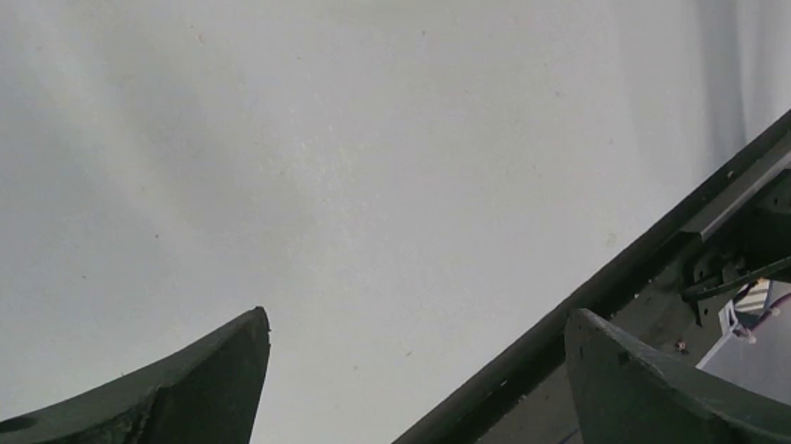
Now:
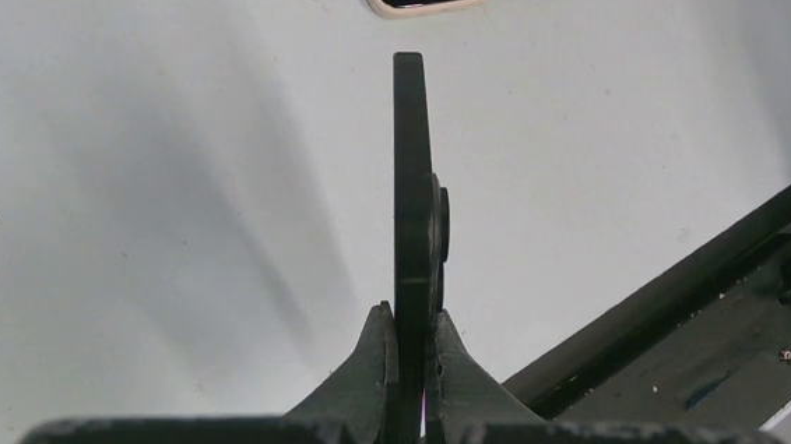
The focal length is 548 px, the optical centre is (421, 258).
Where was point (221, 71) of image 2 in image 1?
[131, 52]
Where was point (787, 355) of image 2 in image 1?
[681, 345]
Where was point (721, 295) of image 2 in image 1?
[636, 295]
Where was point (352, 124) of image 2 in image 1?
[297, 125]
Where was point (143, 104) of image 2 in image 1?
[17, 91]
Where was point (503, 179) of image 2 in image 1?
[455, 187]
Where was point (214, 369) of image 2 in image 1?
hidden
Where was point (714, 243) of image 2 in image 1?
[633, 245]
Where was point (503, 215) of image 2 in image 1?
[453, 227]
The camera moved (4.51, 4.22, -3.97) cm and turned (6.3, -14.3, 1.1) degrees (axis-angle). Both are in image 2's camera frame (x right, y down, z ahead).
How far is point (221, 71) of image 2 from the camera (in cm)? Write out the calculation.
Same point in image 1: (131, 52)
Lens distortion: small
With the camera's turn undone = (131, 52) rotated by (-6.3, 14.3, -1.1) degrees = (292, 137)
Parallax in x = 292 - 221 = 71 px
Pixels from centre = 292 - 421 = -129 px
Depth = (focal length * move right - pixels from centre * move ahead) / parallax = (548 * 4.51 - (-129) * (-3.97)) / 71 = (2471.48 - 512.13) / 71 = 1959.35 / 71 = 27.6 cm
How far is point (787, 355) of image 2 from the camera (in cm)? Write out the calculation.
Same point in image 1: (681, 345)
Lens distortion: small
With the camera's turn undone = (681, 345) rotated by (-6.3, 14.3, -1.1) degrees = (889, 422)
Parallax in x = 889 - 787 = 102 px
Pixels from centre = 889 - 421 = 468 px
Depth = (focal length * move right - pixels from centre * move ahead) / parallax = (548 * 4.51 - 468 * (-3.97)) / 102 = (2471.48 - (-1857.96)) / 102 = 4329.44 / 102 = 42.4 cm
